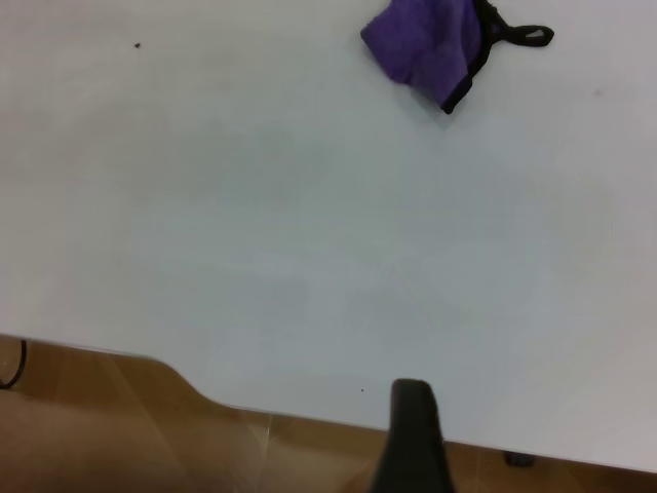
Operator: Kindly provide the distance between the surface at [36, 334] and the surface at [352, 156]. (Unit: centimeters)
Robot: Looks like 26.2 cm.
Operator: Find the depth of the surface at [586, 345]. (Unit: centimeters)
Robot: The depth is 44.7 cm.
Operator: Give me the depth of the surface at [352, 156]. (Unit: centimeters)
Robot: The surface at [352, 156] sits about 48.3 cm away.
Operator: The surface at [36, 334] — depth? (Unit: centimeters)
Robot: Roughly 43.9 cm.
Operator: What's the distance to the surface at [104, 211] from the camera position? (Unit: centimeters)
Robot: Roughly 46.6 cm.
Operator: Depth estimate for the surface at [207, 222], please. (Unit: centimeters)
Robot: Its depth is about 46.6 cm.
